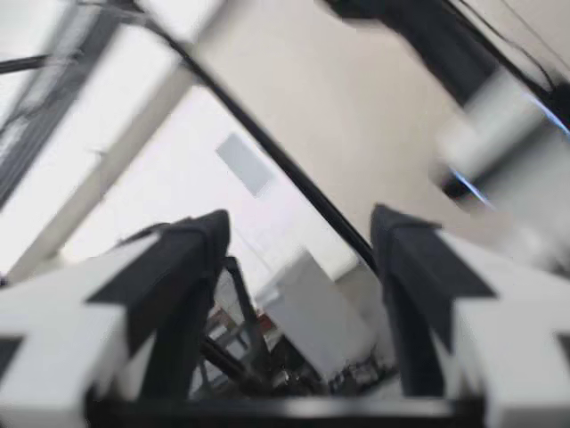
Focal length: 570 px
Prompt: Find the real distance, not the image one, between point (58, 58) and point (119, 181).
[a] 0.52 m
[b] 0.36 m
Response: a

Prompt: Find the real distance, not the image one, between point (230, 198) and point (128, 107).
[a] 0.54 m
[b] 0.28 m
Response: a

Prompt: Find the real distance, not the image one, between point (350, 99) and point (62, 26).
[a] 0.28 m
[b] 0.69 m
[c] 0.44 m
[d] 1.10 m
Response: d

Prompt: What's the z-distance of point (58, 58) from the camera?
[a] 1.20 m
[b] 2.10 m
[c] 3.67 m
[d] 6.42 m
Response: b

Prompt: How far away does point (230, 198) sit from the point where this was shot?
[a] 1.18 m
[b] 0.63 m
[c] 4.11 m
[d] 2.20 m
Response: d

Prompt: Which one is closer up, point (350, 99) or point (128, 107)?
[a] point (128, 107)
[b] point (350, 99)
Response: b

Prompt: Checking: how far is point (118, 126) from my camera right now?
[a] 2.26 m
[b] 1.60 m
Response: a

